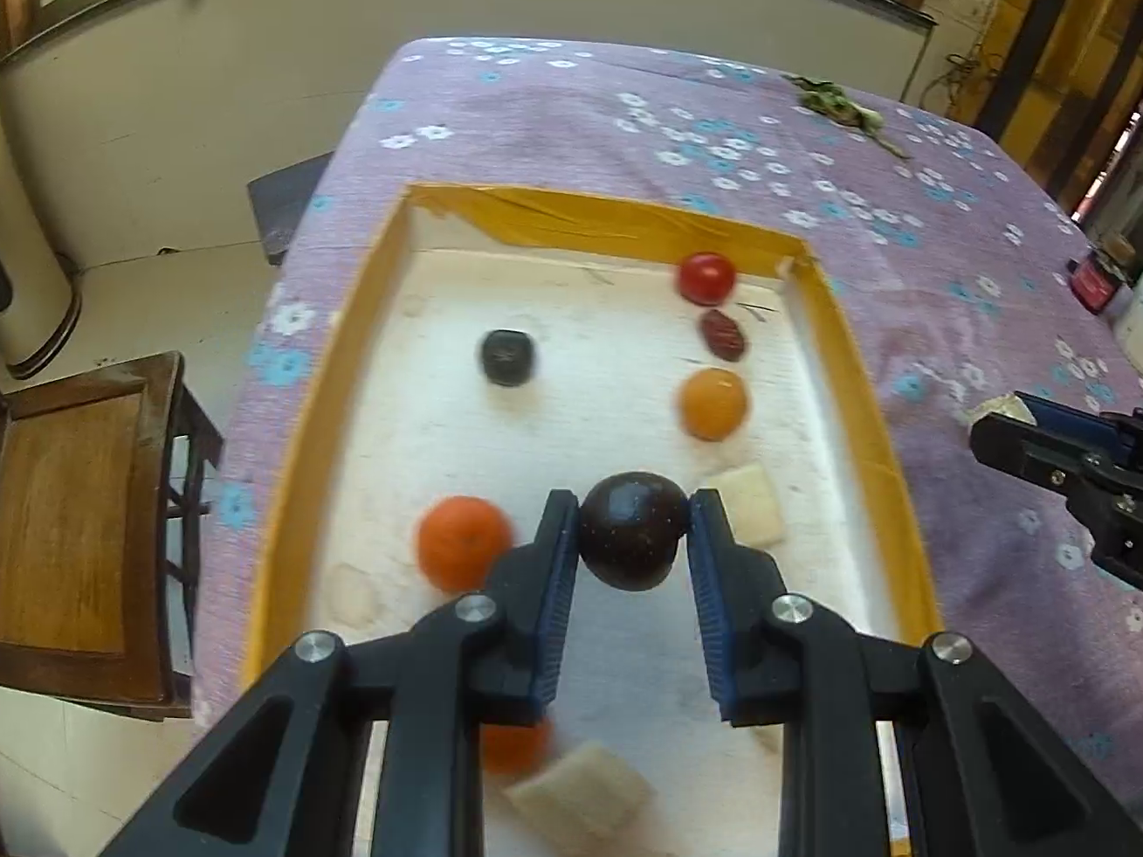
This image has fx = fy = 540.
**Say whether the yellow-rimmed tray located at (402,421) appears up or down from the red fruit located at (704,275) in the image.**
down

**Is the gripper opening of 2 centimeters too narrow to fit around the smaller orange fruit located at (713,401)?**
yes

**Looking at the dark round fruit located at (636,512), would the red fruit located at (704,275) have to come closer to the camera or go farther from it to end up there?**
closer

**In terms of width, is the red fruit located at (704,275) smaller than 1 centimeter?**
no

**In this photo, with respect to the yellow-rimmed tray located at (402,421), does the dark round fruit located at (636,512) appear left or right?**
right

